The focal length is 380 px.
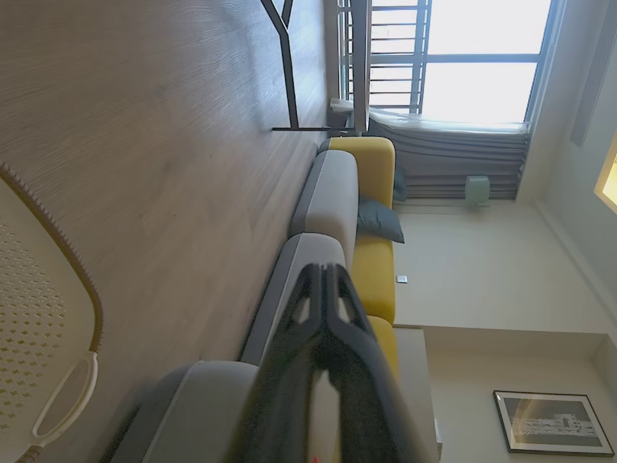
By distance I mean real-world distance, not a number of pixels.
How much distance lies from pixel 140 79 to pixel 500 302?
2897 mm

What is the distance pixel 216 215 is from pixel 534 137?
11.970 ft

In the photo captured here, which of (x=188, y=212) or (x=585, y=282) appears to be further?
(x=585, y=282)

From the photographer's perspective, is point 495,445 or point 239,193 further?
point 495,445

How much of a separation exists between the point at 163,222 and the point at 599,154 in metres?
3.601

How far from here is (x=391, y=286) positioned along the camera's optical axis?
2540 mm

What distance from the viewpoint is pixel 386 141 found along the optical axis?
3.179 m

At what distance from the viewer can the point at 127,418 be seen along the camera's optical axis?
2.636 ft

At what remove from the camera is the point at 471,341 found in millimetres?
2733

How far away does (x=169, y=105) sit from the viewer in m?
0.945

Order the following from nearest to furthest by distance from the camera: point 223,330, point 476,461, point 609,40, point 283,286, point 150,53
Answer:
point 150,53 < point 223,330 < point 283,286 < point 476,461 < point 609,40

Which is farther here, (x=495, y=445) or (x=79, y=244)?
(x=495, y=445)

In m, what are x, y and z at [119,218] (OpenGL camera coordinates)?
(-0.381, 0.028, -0.774)

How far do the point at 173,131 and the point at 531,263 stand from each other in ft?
10.798

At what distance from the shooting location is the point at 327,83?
361.4 cm

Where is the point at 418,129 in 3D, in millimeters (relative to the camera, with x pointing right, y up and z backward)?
(1167, 1089, -3875)

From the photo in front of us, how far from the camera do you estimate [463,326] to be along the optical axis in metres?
2.657

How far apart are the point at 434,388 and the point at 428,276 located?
90.2 cm

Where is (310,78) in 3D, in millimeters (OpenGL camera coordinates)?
(11, 1134, -2737)

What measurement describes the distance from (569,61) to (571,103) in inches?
15.84

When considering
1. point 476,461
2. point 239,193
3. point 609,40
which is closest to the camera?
point 239,193

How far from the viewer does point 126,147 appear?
78.9 cm

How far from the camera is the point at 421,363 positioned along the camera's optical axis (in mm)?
2420
